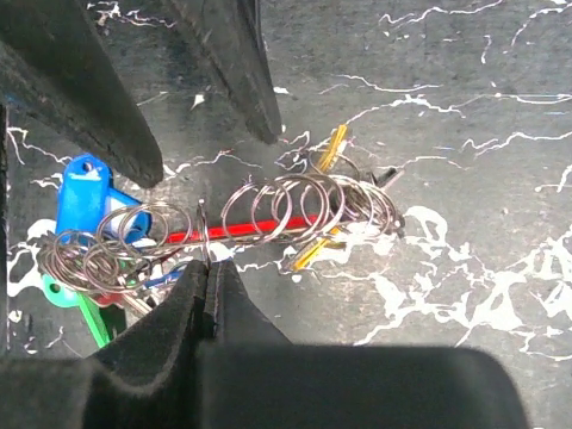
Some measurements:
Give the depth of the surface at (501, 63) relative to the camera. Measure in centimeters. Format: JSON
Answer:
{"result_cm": 24.9}
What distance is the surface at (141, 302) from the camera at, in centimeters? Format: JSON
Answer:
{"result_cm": 23.8}
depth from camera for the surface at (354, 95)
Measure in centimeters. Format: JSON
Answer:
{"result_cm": 24.8}
